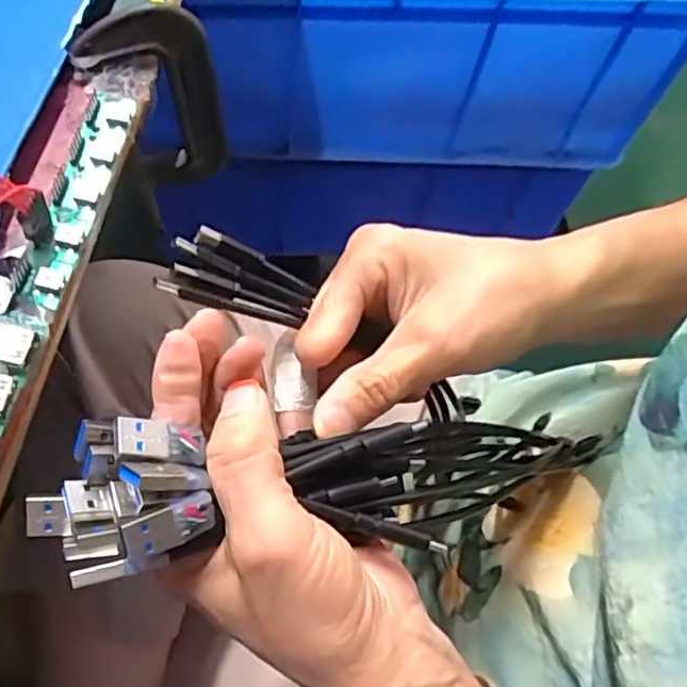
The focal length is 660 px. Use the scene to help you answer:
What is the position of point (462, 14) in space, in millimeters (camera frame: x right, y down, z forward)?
(81, -243, 559)

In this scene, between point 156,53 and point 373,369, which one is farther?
point 156,53

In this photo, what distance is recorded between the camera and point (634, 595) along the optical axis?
0.256m

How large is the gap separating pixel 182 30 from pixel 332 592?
22.8 cm

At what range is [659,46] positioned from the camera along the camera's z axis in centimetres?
59.6

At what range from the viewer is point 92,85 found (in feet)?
0.901

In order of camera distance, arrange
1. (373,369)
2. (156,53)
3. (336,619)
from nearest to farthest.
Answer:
1. (336,619)
2. (373,369)
3. (156,53)

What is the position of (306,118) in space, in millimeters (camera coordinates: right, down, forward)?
(-40, -194, 618)

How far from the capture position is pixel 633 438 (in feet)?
0.909

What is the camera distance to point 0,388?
0.199 m

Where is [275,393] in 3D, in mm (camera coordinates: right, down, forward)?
(-28, 20, 250)

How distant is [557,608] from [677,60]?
476 mm

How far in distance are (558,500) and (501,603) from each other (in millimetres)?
59

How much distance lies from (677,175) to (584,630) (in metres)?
1.873

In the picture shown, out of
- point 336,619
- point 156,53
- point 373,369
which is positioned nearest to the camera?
point 336,619

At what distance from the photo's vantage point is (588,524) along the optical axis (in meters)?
0.332

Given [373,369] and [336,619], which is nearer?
[336,619]

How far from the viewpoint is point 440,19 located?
1.828 feet

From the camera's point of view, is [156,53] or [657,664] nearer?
[657,664]

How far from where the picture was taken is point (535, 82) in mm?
620

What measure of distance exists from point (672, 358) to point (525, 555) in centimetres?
12.0

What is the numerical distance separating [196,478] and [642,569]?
17.9 centimetres

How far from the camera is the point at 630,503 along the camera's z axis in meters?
0.272
